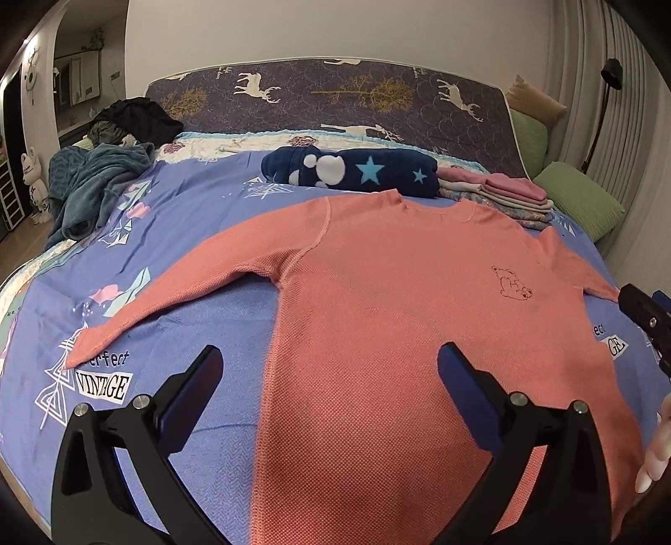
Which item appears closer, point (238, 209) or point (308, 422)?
point (308, 422)

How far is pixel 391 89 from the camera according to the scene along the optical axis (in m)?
0.930

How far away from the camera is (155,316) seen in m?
0.210

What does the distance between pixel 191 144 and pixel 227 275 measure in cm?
86.5

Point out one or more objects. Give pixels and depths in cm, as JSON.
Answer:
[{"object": "coral long-sleeved shirt", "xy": [378, 318], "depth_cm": 19.7}, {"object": "blue bed sheet", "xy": [217, 318], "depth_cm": 20.1}]

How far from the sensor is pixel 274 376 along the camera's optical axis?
0.513ft

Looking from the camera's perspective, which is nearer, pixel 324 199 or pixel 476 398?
pixel 476 398

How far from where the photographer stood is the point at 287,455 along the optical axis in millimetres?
120

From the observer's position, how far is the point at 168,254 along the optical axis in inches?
14.11

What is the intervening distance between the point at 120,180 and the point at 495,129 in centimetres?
154.2

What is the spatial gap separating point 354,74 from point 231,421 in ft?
4.213

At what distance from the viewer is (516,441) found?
0.046 m

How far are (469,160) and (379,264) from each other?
950 millimetres

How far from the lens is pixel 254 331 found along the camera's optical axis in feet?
0.629

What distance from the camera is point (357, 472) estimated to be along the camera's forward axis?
114 millimetres

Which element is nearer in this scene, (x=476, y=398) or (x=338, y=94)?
(x=476, y=398)

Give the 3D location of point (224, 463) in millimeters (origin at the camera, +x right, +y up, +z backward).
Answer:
(-65, -114, -113)

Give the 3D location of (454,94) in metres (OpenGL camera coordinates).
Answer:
(0.591, 0.863, -0.930)
